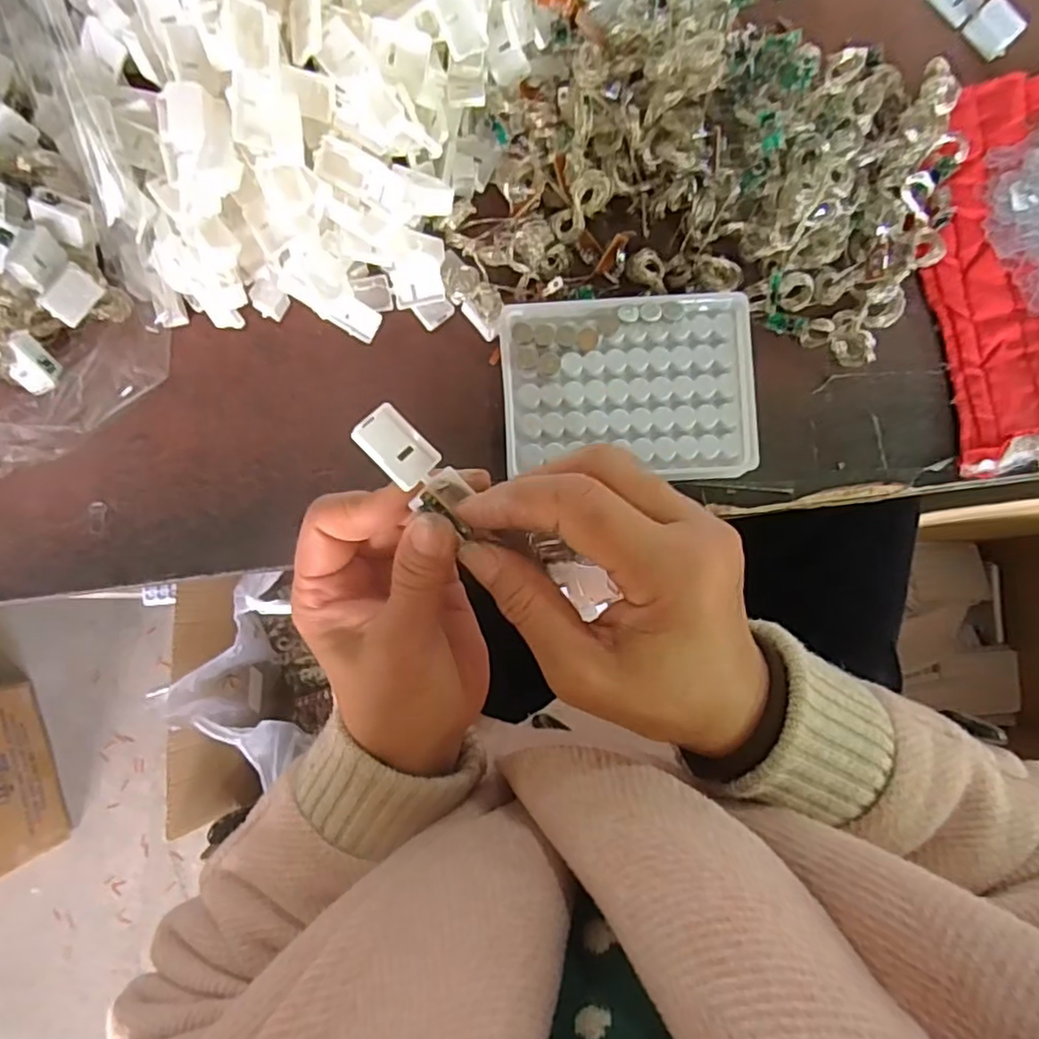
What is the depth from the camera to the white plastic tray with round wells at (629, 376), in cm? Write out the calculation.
Edges: (503, 386), (755, 386)
Real size across the line of sight ≈ 13.7 cm
Apparent size = 755 - 503 = 252 px
Focal length ≈ 640 px
Distance = focal length * real size / apparent size = 640 * 13.7 / 252 = 34.8 cm
